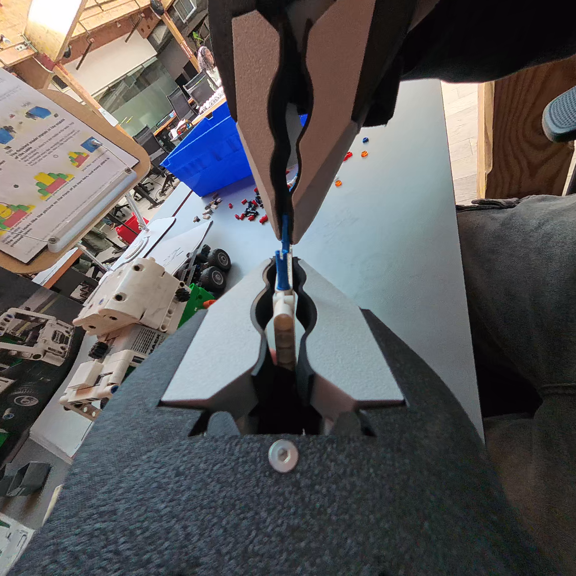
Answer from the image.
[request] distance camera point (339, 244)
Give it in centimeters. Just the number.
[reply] 23.6
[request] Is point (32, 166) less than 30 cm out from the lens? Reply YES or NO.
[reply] NO
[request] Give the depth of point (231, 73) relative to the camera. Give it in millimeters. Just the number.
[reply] 117
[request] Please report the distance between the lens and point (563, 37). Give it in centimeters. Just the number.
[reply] 16.3
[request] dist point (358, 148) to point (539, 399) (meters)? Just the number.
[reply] 0.377
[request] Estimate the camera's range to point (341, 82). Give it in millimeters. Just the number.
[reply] 102
